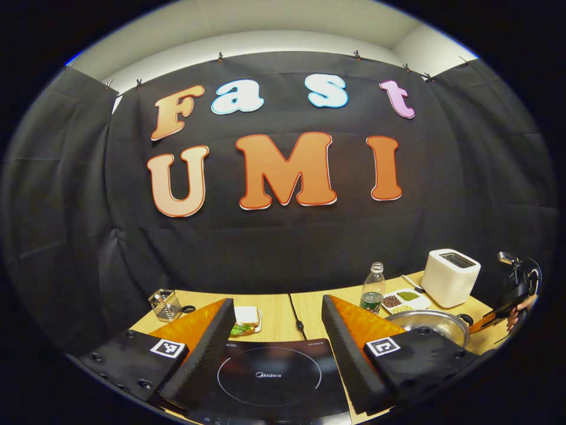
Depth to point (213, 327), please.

0.091 meters.

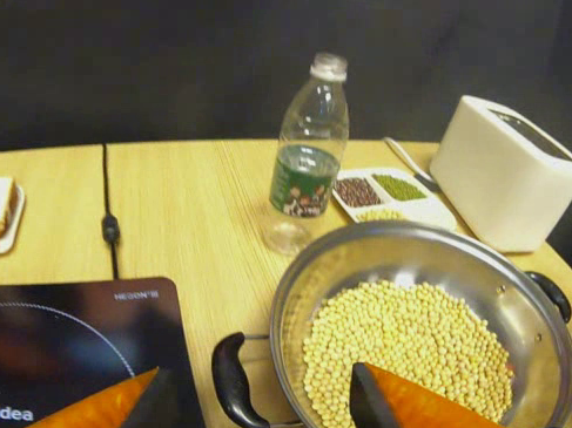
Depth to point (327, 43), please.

0.489 meters.

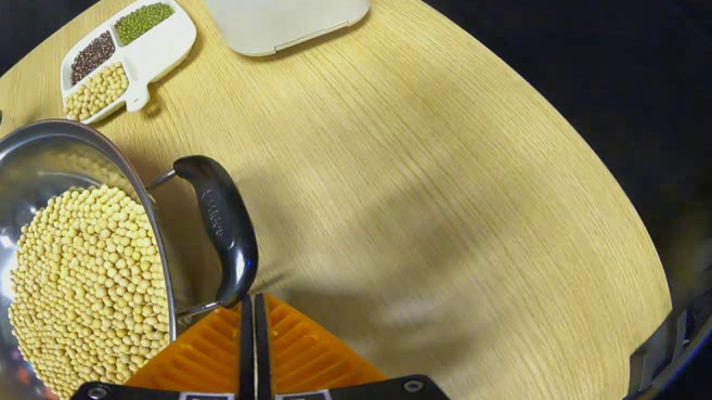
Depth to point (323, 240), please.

0.173 meters.

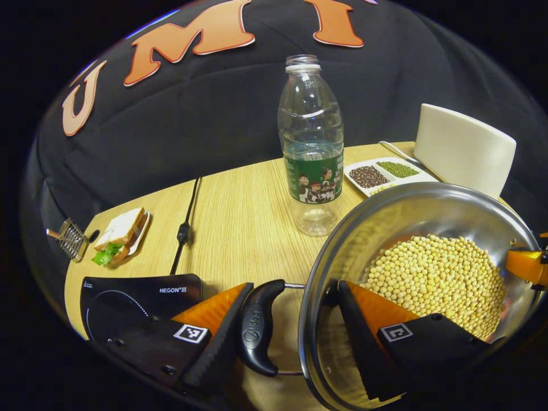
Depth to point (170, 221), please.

0.295 meters.

